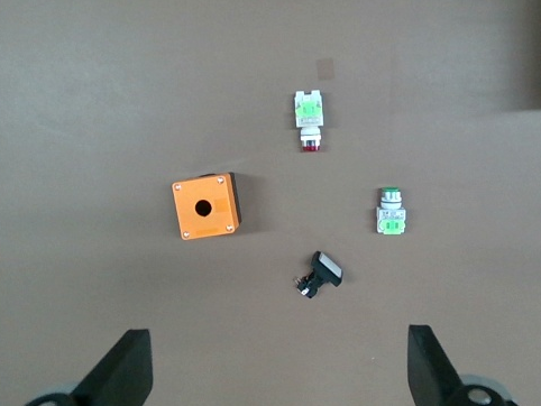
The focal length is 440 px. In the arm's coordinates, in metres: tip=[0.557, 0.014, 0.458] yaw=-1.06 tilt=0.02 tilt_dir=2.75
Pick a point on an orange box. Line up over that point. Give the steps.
Orange box: at (207, 206)
Going straight down, the gripper lands at: (308, 183)
Error right in the picture ≈ -0.134 m
Error up in the picture ≈ -0.022 m
Picture right, in the arm's axes = (cos(yaw), sin(yaw)) = (cos(-1.06), sin(-1.06)) = (0.489, -0.872)
Picture up, in the arm's axes = (-sin(yaw), cos(yaw)) = (0.872, 0.489)
Move = error right × picture right + error up × picture up = -0.134 × (0.489, -0.872) + (-0.022) × (0.872, 0.489) = (-0.085, 0.106) m
Target = tip + move = (0.557, 0.014) + (-0.085, 0.106) = (0.472, 0.120) m
Length of the move = √((-0.085)² + 0.106²) = 0.136 m
Lined up already (within 0.02 m)? 0.136 ≥ 0.02, so no
